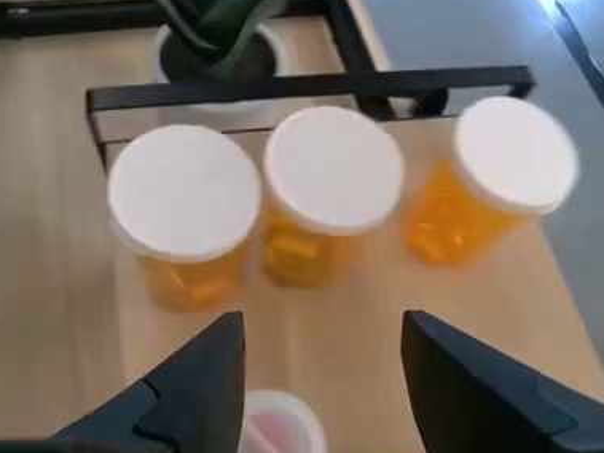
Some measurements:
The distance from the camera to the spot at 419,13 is 1825 mm.
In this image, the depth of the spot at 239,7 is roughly 286 mm.
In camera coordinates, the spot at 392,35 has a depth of 1753 mm.
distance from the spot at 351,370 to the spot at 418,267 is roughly 56 mm
